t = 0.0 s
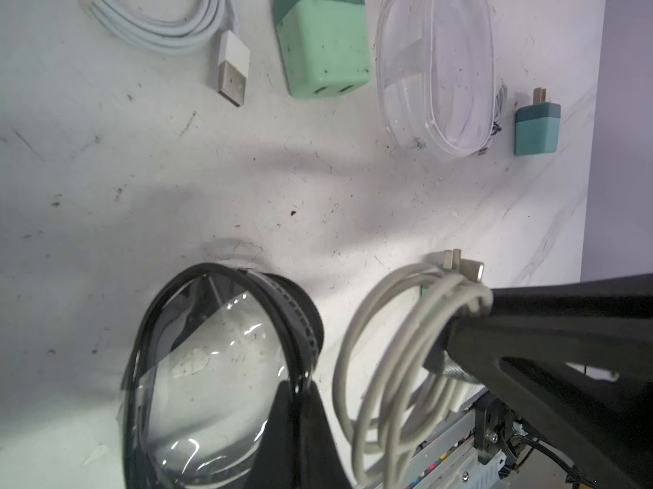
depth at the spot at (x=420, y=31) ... 6.2 in
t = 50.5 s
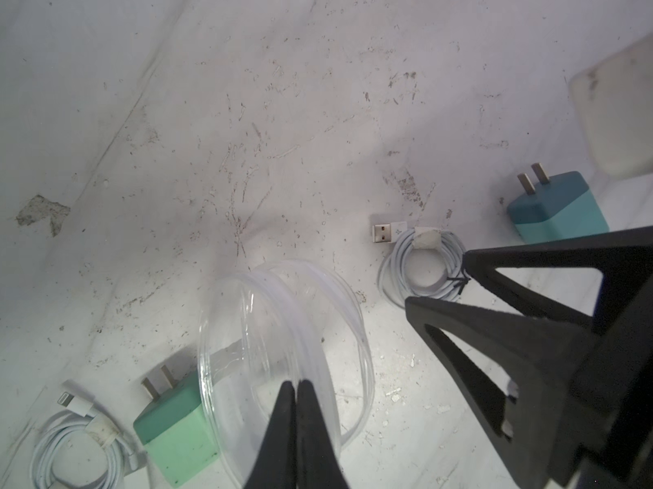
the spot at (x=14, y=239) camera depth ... 6.5 in
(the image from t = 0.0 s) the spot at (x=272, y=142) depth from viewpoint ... 5.5 in
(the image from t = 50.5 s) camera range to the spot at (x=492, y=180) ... 8.7 in
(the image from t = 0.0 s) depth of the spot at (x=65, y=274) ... 3.7 in
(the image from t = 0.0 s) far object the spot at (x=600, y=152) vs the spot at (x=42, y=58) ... the spot at (x=600, y=152)
